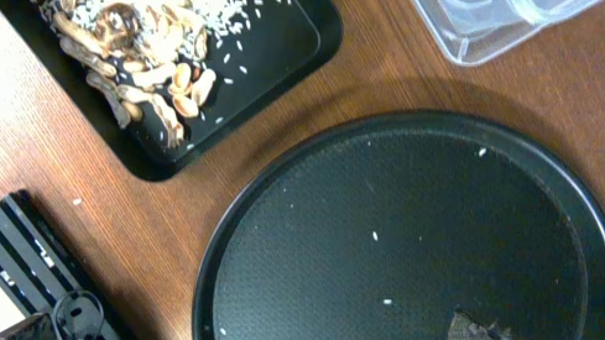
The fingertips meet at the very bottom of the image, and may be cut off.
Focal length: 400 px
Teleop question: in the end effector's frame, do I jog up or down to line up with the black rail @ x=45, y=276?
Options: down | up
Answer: down
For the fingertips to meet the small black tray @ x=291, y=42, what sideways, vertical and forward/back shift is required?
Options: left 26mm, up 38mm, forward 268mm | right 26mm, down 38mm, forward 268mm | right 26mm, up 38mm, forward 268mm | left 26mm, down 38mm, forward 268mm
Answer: right 26mm, up 38mm, forward 268mm
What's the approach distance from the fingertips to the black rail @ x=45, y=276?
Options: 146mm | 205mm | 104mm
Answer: 205mm
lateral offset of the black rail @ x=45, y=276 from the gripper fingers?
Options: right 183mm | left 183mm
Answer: left 183mm
